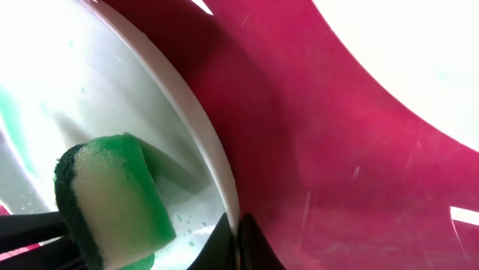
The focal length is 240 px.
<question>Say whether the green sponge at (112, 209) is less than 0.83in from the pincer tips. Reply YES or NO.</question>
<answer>NO</answer>
